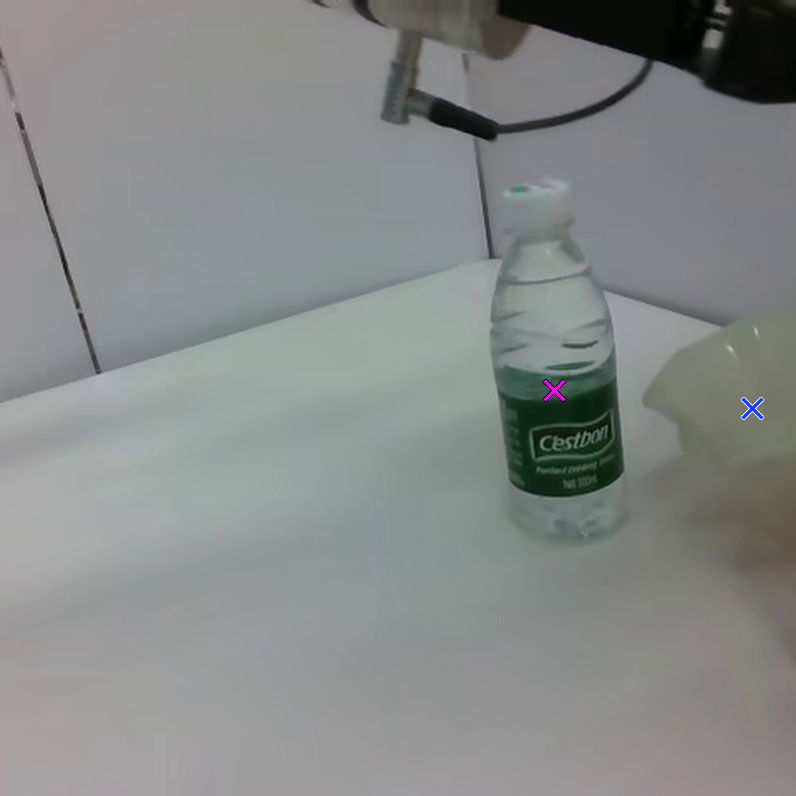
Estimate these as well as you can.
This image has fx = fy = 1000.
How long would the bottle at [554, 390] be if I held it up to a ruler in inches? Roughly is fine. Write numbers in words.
Seven inches.
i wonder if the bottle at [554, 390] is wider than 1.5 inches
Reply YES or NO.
YES.
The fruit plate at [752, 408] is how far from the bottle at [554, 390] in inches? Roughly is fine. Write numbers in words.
Six inches.
